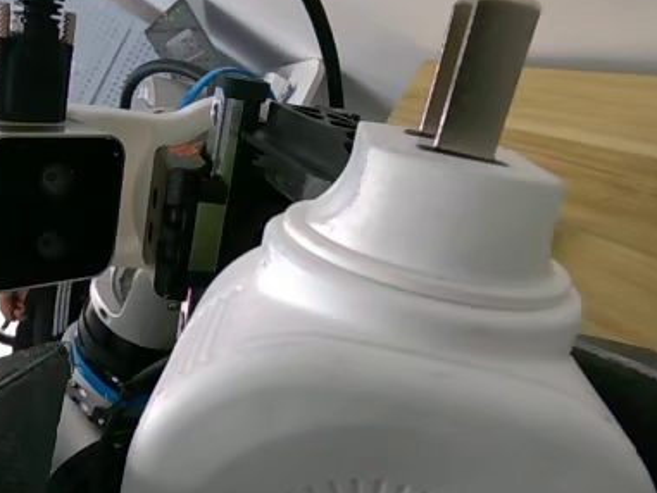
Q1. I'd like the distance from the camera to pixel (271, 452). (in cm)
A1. 6.7 cm, roughly.

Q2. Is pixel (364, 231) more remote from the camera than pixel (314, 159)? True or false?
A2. false

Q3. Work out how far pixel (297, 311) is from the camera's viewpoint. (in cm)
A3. Depth: 7.2 cm.

